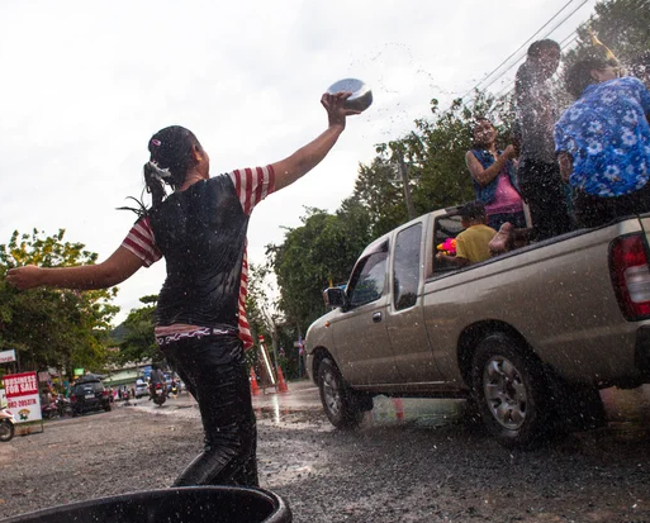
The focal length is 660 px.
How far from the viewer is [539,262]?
4.10 m

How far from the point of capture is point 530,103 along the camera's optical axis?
4.92 meters

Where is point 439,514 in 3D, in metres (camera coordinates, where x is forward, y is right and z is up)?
(3.28, 0.57, -1.27)

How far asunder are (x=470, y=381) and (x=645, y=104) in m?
2.30

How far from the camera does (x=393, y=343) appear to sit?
19.4 feet

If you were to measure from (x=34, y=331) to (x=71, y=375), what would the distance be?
88.5ft

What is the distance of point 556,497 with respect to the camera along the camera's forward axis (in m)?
3.33

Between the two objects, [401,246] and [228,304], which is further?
[401,246]

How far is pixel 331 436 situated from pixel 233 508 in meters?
5.14

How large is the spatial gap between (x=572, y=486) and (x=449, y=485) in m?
0.71

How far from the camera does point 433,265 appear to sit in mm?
5681

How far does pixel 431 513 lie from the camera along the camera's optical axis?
332 centimetres

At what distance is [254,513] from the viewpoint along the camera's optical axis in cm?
168

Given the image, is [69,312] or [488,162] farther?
[69,312]

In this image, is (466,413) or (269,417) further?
(269,417)

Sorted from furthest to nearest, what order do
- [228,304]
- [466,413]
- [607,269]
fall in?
[466,413] → [607,269] → [228,304]

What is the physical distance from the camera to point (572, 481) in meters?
3.57

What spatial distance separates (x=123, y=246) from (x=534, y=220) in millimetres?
3275

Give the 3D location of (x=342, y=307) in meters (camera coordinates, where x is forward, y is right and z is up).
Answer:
(6.89, 0.19, -0.48)

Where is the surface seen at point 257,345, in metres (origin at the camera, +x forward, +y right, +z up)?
(30.36, -3.12, -3.89)

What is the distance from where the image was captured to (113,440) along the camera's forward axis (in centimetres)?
1099

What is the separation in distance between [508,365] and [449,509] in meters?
1.44

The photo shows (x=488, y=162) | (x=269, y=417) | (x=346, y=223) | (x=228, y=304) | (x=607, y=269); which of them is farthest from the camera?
(x=346, y=223)
